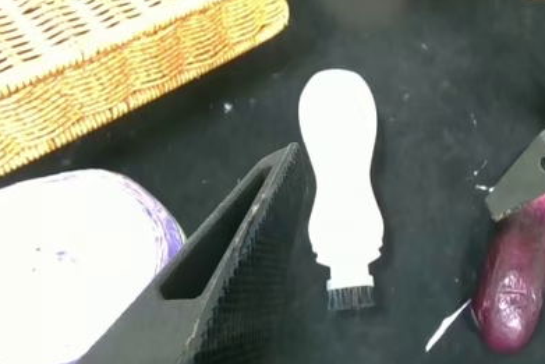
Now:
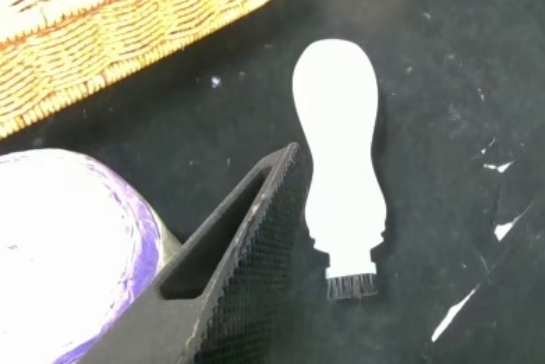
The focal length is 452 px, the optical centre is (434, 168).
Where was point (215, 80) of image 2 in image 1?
[227, 106]
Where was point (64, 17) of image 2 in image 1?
[99, 52]
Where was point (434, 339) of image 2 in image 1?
[427, 349]
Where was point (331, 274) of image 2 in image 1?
[331, 285]
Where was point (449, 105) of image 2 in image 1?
[443, 129]
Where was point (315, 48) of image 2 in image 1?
[319, 77]
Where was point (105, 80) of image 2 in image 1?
[128, 106]
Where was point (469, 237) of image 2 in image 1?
[460, 253]
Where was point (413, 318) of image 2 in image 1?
[408, 329]
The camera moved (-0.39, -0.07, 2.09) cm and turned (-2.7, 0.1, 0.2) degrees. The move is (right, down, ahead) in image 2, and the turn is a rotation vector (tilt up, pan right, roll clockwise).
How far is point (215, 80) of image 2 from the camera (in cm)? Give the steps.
Match in image 1: (227, 106)
Lens distortion: small
With the camera's turn undone = (227, 106) rotated by (2.7, -0.1, -0.2) degrees = (224, 85)
Shift in x = 224 - 215 = 9 px, too small to triangulate
Depth: about 26.5 cm
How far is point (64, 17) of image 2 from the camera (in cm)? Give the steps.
Match in image 1: (99, 52)
Lens distortion: small
With the camera's turn undone = (99, 52) rotated by (2.7, -0.1, -0.2) degrees = (93, 30)
Shift in x = 93 - 64 = 29 px
Pixels from centre = 93 - 434 = -341 px
Depth = (focal length * move right - pixels from centre * move ahead) / shift = (452 * (-0.39) - (-341) * 2.09) / 29 = (-176.28 - (-712.69)) / 29 = 536.41 / 29 = 18.5 cm
